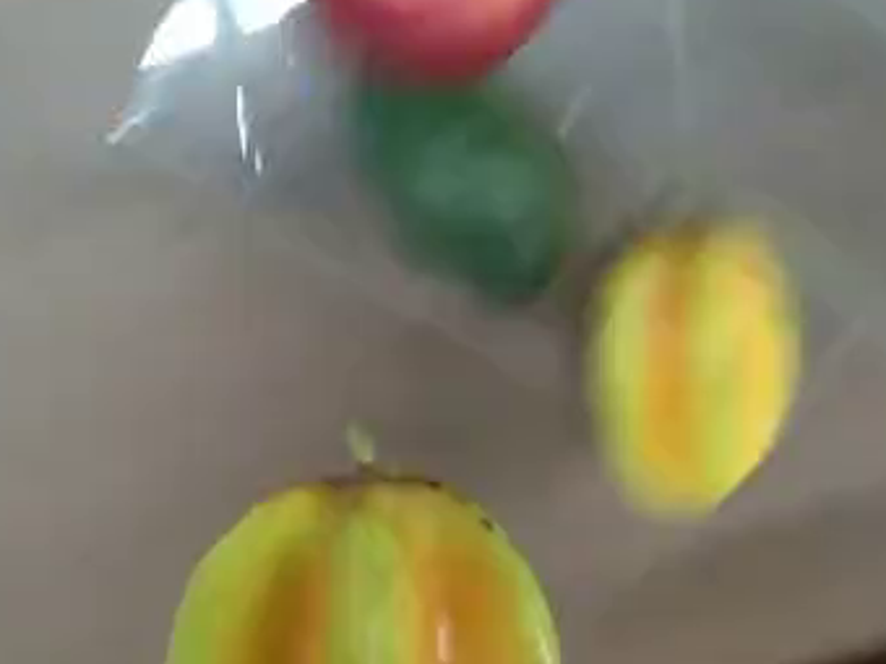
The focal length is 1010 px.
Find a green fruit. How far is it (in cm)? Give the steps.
Pixel: (472, 180)
Edges: (376, 185), (573, 199)
Span in the image = sqrt((573 - 376)^2 + (199 - 185)^2) = 197 px
Real span ≈ 6.5 cm
Depth = focal length * real span / span in the image = 1010 * 6.5 / 197 = 33.3 cm
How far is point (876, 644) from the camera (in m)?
0.51
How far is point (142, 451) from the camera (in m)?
0.43
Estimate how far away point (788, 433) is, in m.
0.46
